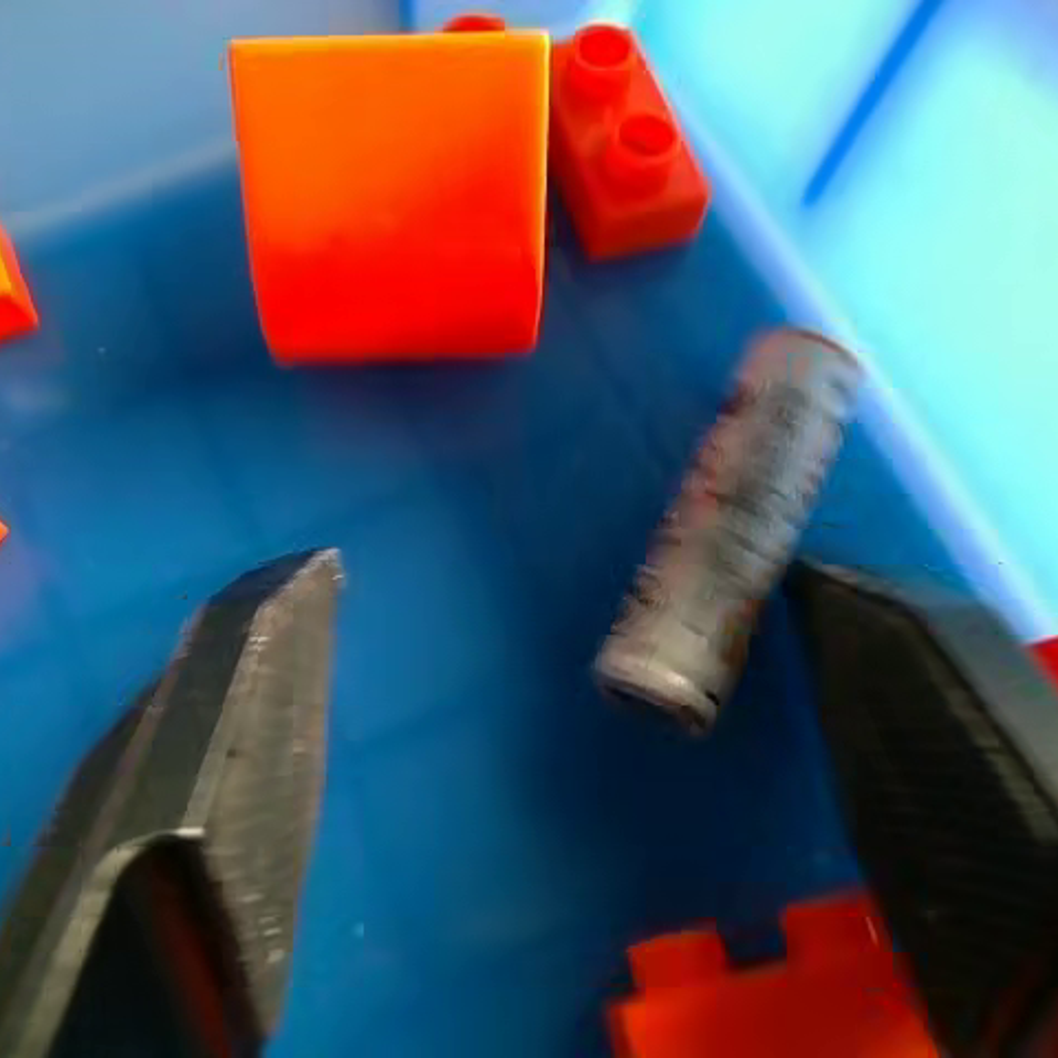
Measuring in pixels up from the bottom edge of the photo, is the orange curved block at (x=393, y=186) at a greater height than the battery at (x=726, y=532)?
Yes
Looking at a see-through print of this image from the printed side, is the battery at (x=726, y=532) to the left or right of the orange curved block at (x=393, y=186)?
Right
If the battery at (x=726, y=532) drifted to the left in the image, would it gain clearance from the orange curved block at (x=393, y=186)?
No
